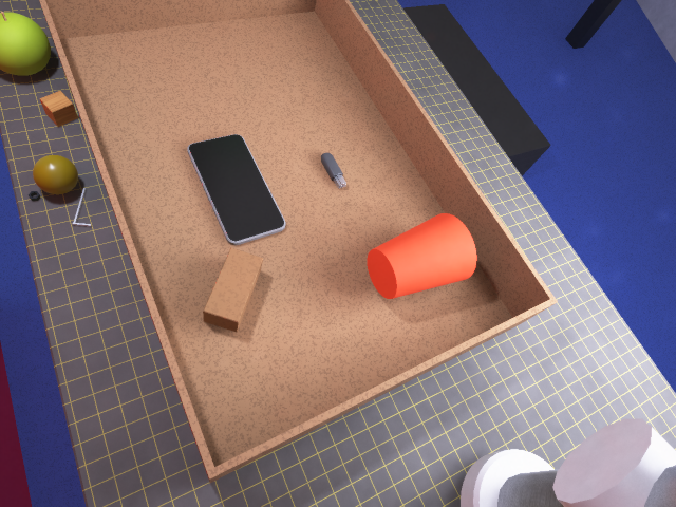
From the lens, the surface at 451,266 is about 517 mm away.
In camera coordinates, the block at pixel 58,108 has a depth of 547 mm.
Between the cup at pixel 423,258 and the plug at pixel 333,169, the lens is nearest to the cup.
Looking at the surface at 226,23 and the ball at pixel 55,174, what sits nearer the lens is the ball at pixel 55,174.
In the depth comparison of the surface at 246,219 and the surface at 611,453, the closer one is the surface at 611,453.
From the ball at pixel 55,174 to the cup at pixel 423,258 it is 401 mm.
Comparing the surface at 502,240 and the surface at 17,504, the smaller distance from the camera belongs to the surface at 502,240.
